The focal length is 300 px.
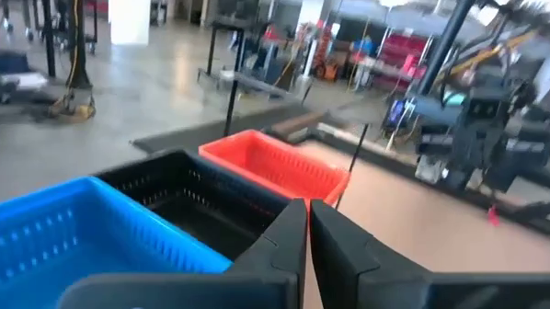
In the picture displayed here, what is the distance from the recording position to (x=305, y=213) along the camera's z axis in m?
0.09

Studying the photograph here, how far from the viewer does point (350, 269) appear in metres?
0.06

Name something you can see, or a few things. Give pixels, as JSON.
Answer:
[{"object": "blue basket", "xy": [67, 231]}]

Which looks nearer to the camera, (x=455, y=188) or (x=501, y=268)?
(x=501, y=268)

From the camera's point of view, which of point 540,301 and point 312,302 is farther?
point 312,302

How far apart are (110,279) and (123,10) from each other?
192.36 inches

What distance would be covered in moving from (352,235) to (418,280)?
0.04 metres

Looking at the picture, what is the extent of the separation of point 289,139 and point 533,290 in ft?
2.28

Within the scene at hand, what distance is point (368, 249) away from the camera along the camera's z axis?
0.07 m

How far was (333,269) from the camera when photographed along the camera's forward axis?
73mm

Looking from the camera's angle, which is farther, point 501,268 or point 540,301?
point 501,268

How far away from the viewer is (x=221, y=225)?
368mm

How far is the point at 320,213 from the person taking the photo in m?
0.09

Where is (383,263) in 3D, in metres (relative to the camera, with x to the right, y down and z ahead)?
(0.022, 0.022, 0.060)

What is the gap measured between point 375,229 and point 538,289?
1.505 feet

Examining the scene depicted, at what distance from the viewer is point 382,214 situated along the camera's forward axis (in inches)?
20.01

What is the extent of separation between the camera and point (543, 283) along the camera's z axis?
0.03 m

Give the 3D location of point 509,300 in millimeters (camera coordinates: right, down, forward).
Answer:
(28, 17, 34)
